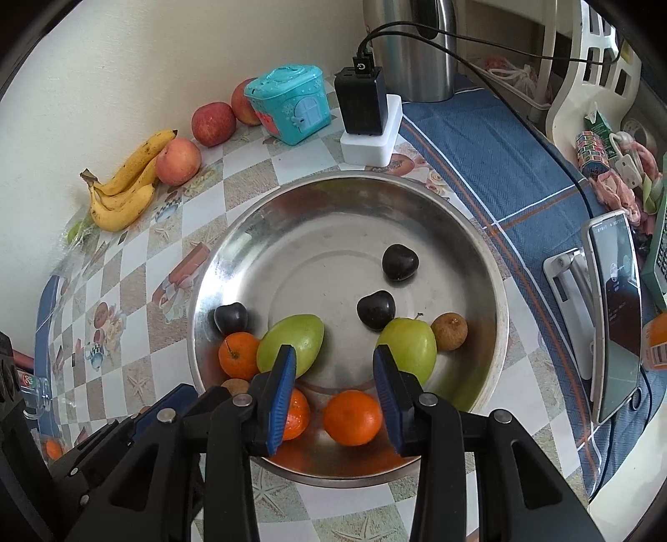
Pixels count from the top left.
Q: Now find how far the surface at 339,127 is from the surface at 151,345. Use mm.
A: 341
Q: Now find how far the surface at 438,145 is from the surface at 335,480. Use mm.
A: 318
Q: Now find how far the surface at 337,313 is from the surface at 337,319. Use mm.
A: 5
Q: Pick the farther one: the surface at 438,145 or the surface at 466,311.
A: surface at 438,145
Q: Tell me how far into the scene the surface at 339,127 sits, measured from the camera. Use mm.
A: 279
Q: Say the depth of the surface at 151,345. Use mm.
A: 224
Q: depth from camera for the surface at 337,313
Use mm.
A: 195
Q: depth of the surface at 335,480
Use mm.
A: 121
